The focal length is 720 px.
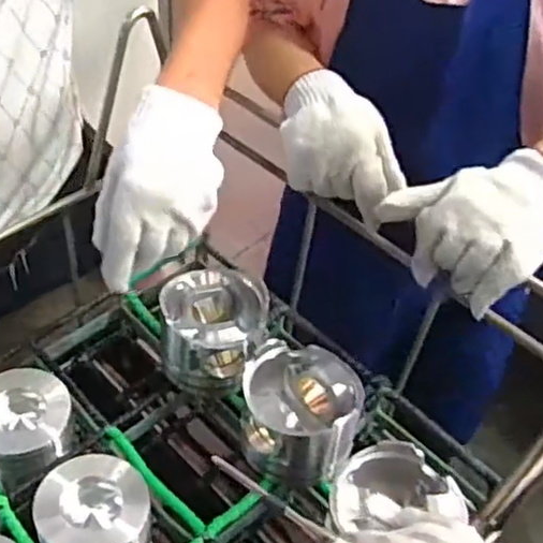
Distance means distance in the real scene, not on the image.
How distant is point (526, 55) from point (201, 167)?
369mm

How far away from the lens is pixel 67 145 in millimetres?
832

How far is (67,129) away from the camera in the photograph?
82.8 cm

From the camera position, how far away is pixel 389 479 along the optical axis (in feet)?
2.244

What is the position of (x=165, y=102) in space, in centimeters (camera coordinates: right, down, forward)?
(-8.9, -13.8, 59.6)

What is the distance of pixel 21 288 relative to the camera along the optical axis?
834 mm

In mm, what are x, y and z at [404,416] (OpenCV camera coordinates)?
(140, 160, 804)

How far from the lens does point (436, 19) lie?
72.6 cm

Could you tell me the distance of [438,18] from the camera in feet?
2.380

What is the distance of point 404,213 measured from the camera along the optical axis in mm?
657

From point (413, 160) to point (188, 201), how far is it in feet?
0.997

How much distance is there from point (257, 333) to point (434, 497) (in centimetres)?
23.4

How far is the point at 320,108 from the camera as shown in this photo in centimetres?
69.6

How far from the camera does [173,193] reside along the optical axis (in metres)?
0.595

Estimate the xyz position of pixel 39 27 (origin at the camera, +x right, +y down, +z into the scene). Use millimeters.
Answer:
(-232, -241, 703)
